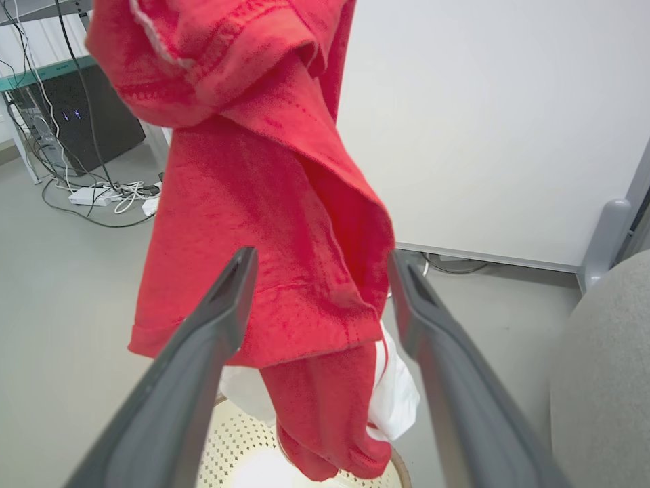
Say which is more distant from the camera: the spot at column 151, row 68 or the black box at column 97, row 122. The black box at column 97, row 122
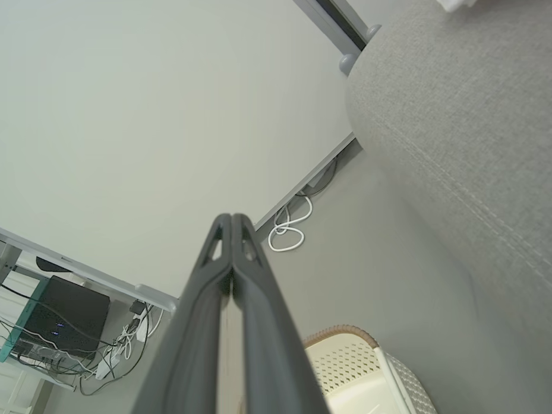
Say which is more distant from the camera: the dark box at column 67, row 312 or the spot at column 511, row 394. The dark box at column 67, row 312
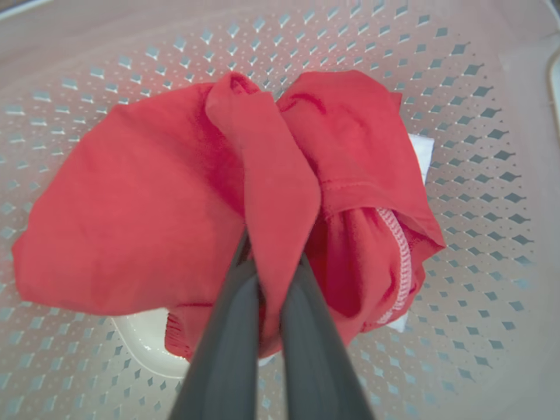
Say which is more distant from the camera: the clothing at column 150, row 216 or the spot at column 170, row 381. The spot at column 170, row 381
